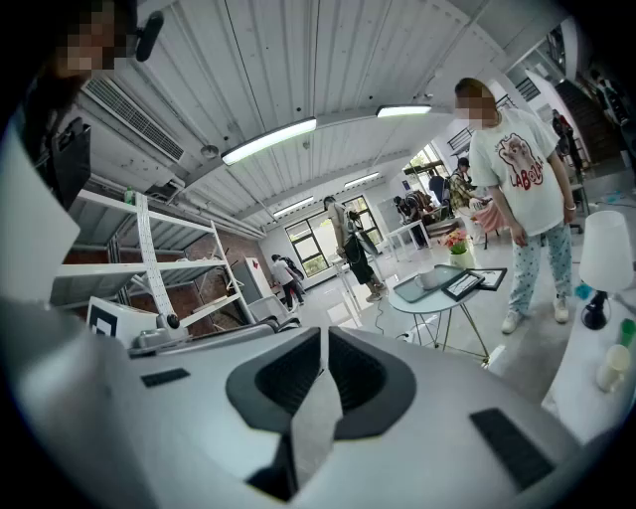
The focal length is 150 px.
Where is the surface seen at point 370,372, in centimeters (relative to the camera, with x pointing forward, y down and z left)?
(6.1, 5.9, -2.4)

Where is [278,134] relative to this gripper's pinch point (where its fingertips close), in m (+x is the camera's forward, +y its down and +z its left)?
(1.335, -1.441, 0.504)

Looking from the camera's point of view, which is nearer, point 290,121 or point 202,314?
point 202,314

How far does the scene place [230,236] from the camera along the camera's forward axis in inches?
134.94

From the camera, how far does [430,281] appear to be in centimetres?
59.1

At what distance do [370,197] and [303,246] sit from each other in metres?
2.573

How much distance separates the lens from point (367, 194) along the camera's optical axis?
14.519ft

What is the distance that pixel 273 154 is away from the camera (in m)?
2.208

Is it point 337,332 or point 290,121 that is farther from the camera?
point 290,121

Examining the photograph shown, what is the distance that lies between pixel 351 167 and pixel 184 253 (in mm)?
4144

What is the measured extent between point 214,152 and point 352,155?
308.3 cm

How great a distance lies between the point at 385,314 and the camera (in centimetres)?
180.6

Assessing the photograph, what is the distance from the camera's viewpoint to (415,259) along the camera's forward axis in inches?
119.99

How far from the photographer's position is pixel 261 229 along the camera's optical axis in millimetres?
4515

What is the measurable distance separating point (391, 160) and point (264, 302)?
4792mm

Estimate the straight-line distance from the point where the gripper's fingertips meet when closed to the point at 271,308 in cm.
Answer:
184.5

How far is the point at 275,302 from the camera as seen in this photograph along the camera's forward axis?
1722 mm

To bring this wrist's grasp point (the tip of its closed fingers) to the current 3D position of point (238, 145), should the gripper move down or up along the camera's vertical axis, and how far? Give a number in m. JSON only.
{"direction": "up", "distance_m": 1.282}

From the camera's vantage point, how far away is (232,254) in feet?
10.400

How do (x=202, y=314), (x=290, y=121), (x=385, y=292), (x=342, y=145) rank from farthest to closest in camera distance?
(x=342, y=145)
(x=385, y=292)
(x=290, y=121)
(x=202, y=314)

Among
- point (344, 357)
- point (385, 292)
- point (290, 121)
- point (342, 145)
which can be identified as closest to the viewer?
point (344, 357)

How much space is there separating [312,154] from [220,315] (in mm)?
3272

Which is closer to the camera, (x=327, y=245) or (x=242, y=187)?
(x=242, y=187)

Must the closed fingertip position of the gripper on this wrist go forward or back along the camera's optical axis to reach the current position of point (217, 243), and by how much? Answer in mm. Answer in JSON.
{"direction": "forward", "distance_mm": 1515}

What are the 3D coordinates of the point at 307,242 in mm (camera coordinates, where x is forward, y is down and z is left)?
(4516, -357, 456)

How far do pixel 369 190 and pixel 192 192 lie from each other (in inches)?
178.26

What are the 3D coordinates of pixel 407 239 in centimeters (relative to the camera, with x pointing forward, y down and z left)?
(430.0, -46.0, -265.6)
